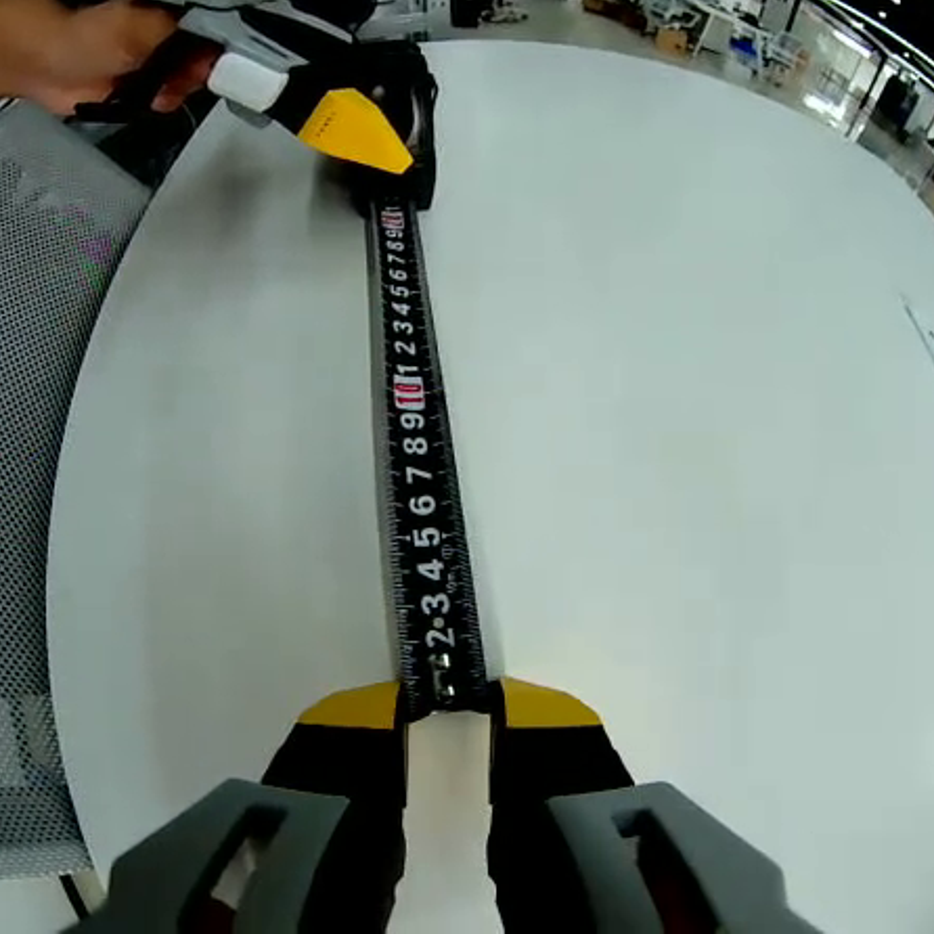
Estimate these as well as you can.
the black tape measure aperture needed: 2.2cm
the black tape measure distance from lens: 10.6cm
